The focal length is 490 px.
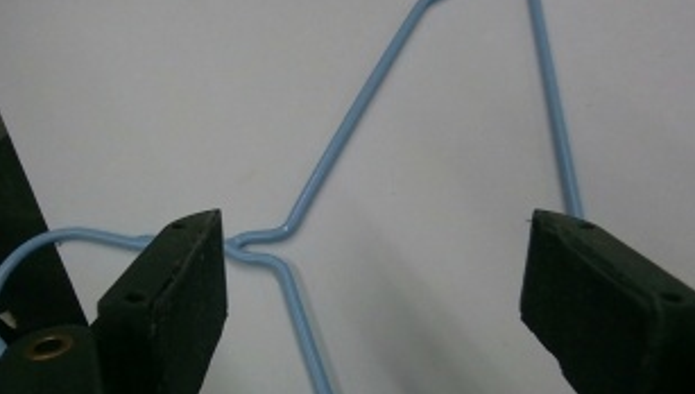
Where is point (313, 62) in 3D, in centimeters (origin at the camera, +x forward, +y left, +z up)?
(21.0, 1.5, 5.7)

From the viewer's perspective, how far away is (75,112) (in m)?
0.20

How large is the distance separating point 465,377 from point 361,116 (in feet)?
0.34

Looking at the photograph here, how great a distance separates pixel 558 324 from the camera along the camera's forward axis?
0.09 metres

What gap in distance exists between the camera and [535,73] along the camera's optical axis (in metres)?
0.20

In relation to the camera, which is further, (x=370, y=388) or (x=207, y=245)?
(x=370, y=388)

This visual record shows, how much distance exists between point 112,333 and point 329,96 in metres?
0.15

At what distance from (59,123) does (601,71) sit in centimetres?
22.1

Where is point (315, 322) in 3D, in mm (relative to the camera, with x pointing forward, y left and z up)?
(155, 10, -40)

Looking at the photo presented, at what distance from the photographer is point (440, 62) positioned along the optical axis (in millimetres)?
207

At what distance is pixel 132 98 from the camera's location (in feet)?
0.67

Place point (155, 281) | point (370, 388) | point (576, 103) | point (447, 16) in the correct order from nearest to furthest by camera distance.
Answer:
point (155, 281) < point (370, 388) < point (576, 103) < point (447, 16)

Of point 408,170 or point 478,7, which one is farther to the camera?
point 478,7

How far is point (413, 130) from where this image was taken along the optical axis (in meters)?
0.19

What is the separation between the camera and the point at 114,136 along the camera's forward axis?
0.19m

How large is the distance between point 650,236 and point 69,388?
0.566ft

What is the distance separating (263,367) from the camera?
0.15m
